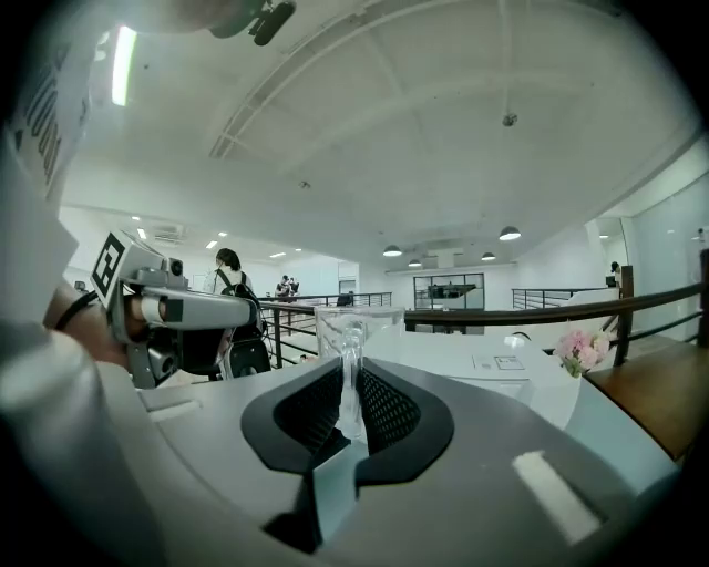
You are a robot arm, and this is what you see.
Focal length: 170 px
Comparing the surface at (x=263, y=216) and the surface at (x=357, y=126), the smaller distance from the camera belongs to the surface at (x=357, y=126).
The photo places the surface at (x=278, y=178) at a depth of 301 cm.
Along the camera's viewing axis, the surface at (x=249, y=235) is 289 cm out.
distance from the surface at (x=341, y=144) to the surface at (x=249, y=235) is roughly 240 cm
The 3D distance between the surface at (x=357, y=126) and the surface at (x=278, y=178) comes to 191 cm.
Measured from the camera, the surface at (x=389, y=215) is 480 cm away.
